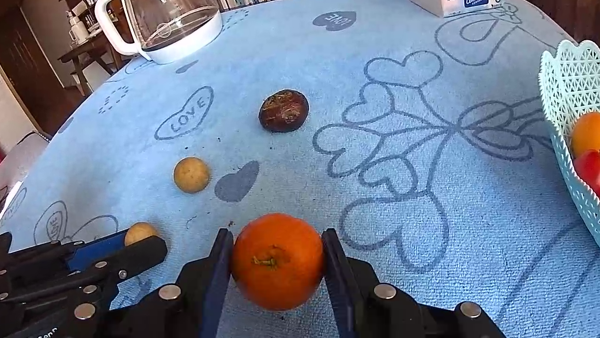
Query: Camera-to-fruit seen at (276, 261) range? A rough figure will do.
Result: 10cm
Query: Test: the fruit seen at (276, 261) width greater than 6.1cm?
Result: No
